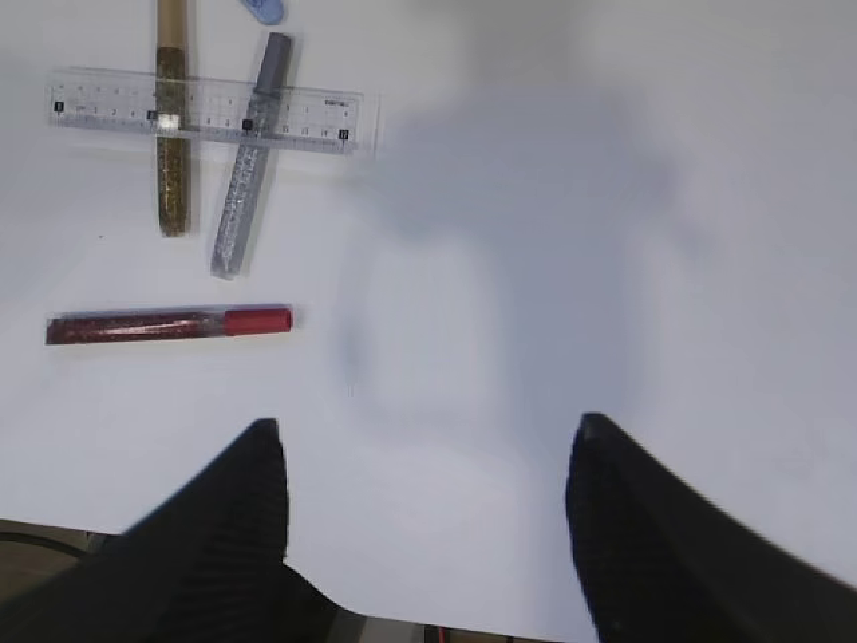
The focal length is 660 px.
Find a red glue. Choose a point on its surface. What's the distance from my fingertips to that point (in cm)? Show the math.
Where the fingertips would meet: pixel (425, 433), depth: about 12.1 cm
Red glue: pixel (168, 326), depth: about 34.8 cm
Forward = object depth - fingertip depth = 34.8 - 12.1 = 22.7 cm
Right of the fingertips: about -13.8 cm
Down from the fingertips: about -1.0 cm
Total distance = sqrt(forward^2 + right^2 + down^2) = sqrt(22.7^2 + (-13.8)^2 + (-1.0)^2) = 26.6 cm
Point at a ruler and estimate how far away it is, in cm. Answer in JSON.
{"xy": [202, 110], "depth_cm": 35.1}
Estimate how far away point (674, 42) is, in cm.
34.2
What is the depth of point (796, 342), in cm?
34.2
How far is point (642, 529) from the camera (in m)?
0.09
